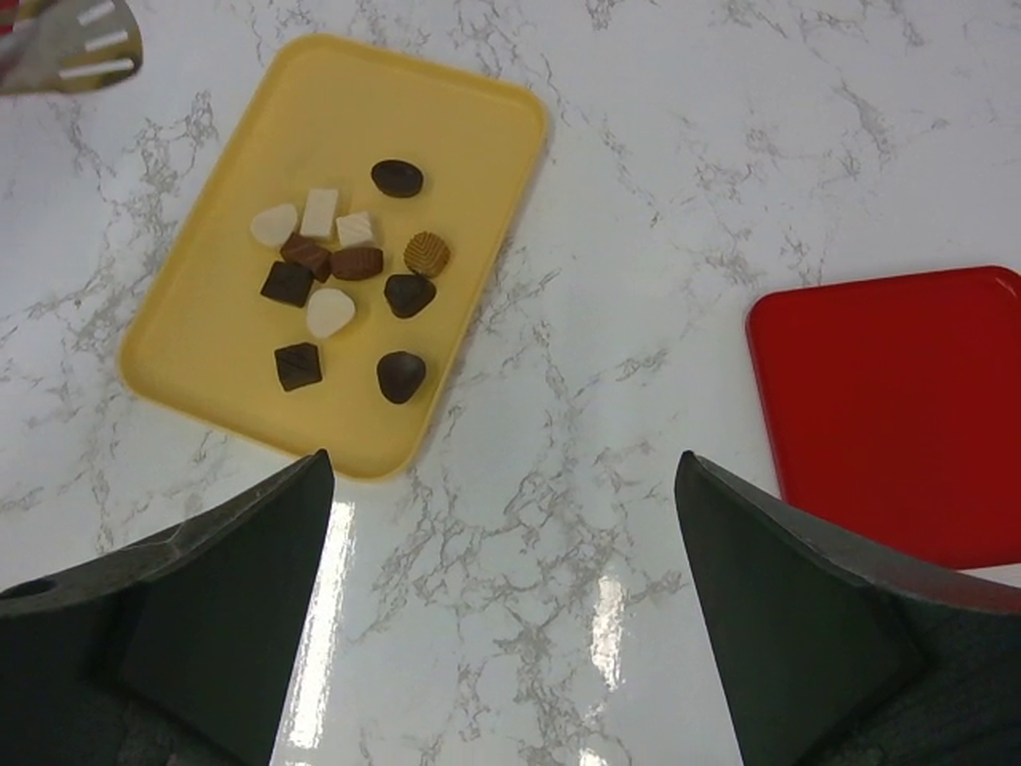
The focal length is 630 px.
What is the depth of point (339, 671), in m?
0.375
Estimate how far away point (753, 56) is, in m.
0.469
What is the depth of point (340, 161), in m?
0.460
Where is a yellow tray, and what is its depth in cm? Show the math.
Pixel: (339, 107)
Edges: (253, 438), (410, 57)
Size in pixels = sqrt((410 - 253)^2 + (438 - 57)^2) = 412 px
True size: about 30.9 cm
Distance from the camera = focal length * true size / size in pixels = 630 * 30.9 / 412 = 47.2 cm
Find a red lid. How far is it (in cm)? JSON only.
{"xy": [887, 375], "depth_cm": 39.5}
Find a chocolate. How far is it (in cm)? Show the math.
Pixel: (409, 294)
Edges: (385, 296), (434, 296)
Size in pixels = 434 - 385 = 49 px
True size: about 3.3 cm
Distance from the camera = focal length * true size / size in pixels = 630 * 3.3 / 49 = 42.4 cm
